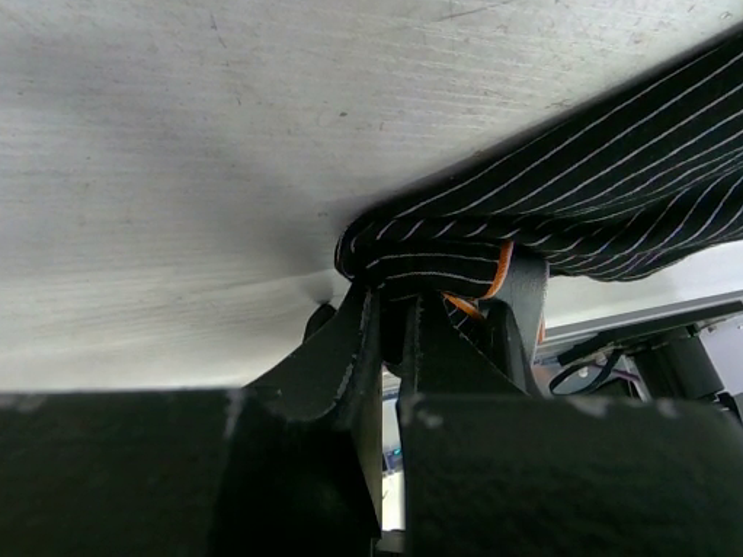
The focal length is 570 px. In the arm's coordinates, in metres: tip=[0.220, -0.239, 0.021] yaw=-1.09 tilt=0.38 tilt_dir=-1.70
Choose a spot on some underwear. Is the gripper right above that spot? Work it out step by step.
Underwear: pixel (687, 163)
Spot straight below the gripper: (391, 241)
Offset right in the picture ~ 0.066 m
Offset up in the picture ~ 0.032 m
Picture right, in the arm's axes = (cos(yaw), sin(yaw)) = (cos(-1.09), sin(-1.09)) = (0.462, -0.887)
Picture up, in the arm's axes = (-sin(yaw), cos(yaw)) = (0.887, 0.462)
Move = offset right * picture right + offset up * picture up = 0.066 * (0.462, -0.887) + 0.032 * (0.887, 0.462) = (0.059, -0.044) m
New position = tip + move = (0.220, -0.239) + (0.059, -0.044) = (0.279, -0.283) m
Length of the move = sqrt(0.059**2 + (-0.044)**2) = 0.074 m
Lined up (within 0.02 m)? 0.074 >= 0.02, so no
